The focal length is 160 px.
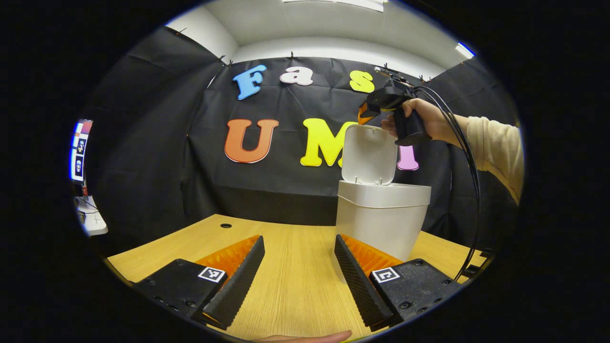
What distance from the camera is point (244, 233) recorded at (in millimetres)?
527

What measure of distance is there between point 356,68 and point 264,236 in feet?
4.244

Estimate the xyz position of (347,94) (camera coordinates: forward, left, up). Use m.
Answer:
(0.785, -0.273, 0.564)

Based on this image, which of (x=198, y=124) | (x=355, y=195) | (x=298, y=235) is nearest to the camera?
(x=355, y=195)

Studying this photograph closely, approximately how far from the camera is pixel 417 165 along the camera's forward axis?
0.707 m

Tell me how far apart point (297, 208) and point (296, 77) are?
2.936 ft

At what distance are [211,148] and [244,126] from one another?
9.08 inches

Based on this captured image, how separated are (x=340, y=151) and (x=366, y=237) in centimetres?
58.5

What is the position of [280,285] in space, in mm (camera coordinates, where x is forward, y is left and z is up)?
(241, 47, -268)

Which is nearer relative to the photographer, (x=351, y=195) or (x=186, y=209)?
(x=351, y=195)

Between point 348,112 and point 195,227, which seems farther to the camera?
point 348,112

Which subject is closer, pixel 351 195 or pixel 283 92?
pixel 351 195

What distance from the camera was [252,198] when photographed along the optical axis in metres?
0.708

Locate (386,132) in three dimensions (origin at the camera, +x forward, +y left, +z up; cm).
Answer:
(38.7, -24.9, 14.4)

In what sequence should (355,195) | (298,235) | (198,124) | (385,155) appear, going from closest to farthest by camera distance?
(355,195)
(385,155)
(298,235)
(198,124)

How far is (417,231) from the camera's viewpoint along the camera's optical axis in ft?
0.780

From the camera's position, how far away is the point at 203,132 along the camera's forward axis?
0.714 metres

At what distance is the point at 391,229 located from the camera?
0.230m

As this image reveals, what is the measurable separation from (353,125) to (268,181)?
49.3 centimetres

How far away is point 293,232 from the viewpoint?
1.965 feet

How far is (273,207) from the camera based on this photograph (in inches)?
28.02

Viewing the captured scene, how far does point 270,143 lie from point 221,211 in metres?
0.488

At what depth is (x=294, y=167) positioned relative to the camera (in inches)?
29.02
